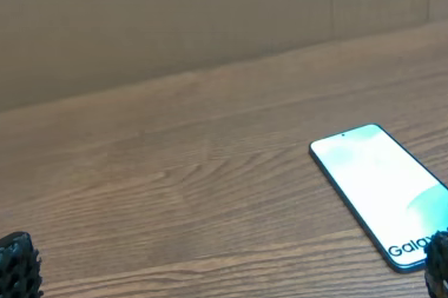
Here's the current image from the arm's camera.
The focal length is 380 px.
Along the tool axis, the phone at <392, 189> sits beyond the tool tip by 17.9 cm.
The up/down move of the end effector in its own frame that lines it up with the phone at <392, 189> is 11.3 cm down.
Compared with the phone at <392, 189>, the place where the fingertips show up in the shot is lower.
